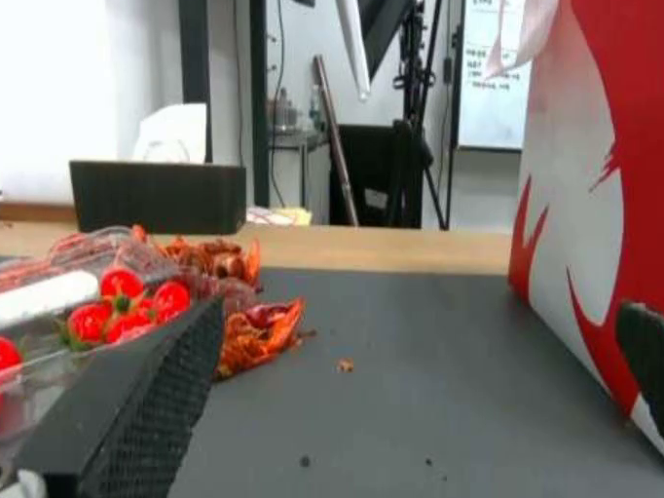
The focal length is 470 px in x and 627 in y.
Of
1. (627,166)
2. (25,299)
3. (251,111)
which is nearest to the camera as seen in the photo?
(627,166)

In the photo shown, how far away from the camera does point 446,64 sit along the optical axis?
2.464 meters

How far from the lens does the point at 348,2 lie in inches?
48.07

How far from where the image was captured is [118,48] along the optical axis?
82.8cm

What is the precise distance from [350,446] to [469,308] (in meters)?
0.227

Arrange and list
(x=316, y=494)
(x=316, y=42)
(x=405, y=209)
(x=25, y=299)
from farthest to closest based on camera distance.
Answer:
(x=316, y=42) → (x=405, y=209) → (x=25, y=299) → (x=316, y=494)

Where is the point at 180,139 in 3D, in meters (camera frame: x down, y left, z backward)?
(-0.124, 0.229, -0.760)

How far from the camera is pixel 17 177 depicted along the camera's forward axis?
2.663 feet

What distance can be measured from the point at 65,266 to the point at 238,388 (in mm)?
238

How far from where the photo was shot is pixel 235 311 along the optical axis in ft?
1.203

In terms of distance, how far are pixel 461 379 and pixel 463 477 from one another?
0.093 meters

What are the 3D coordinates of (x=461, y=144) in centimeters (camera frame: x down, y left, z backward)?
(-42.1, -70.3, -252.1)

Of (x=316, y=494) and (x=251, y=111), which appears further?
(x=251, y=111)

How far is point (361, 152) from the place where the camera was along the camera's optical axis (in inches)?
109.50

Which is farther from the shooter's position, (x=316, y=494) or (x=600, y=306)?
(x=600, y=306)

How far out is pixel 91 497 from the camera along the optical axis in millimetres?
72

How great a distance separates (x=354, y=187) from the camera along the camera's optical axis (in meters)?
2.837

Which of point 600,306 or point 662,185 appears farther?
point 600,306

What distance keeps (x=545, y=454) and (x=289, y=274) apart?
352 millimetres

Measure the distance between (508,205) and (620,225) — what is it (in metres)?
2.651

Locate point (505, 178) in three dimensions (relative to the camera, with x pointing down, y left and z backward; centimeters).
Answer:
(-31.2, -103.5, -272.9)

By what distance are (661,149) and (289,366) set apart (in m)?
0.254

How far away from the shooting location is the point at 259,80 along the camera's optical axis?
4.423 ft
